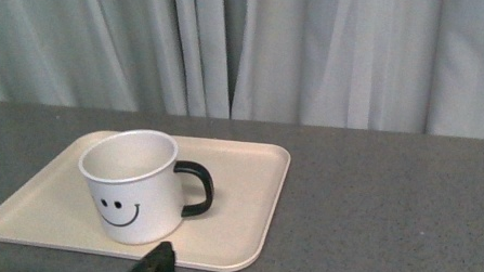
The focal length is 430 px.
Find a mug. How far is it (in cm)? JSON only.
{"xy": [130, 168], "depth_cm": 47.8}
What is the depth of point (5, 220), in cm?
48.5
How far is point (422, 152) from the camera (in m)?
0.60
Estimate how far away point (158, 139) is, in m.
0.46
